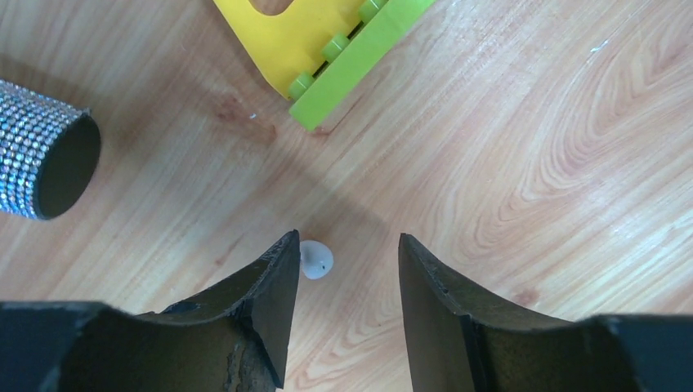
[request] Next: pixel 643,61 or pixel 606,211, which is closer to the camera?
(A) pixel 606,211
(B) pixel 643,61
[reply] (B)
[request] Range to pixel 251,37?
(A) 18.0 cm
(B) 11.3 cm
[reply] (B)
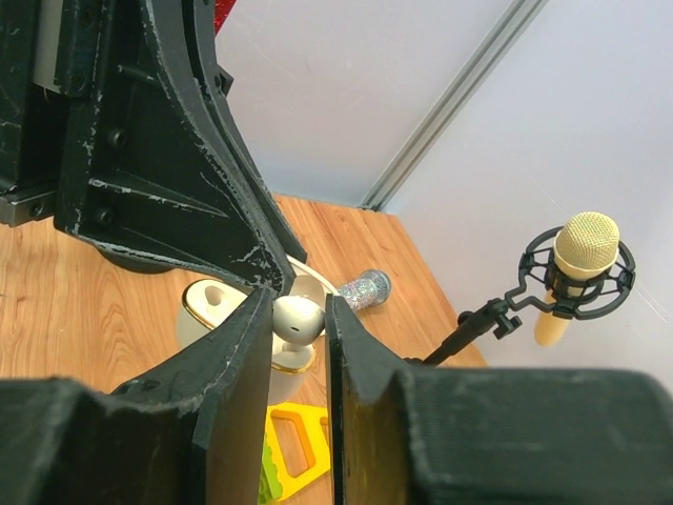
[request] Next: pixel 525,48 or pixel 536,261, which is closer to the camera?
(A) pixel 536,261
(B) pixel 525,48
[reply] (A)
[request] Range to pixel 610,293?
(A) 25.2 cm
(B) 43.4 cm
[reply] (B)
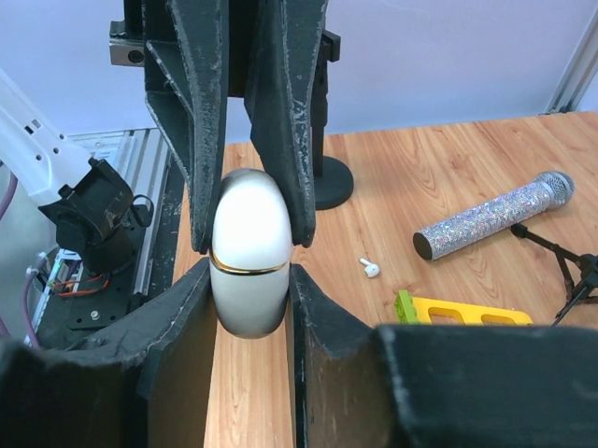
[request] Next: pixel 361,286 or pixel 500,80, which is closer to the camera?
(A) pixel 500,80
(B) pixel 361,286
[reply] (B)
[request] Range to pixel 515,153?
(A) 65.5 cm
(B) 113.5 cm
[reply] (A)
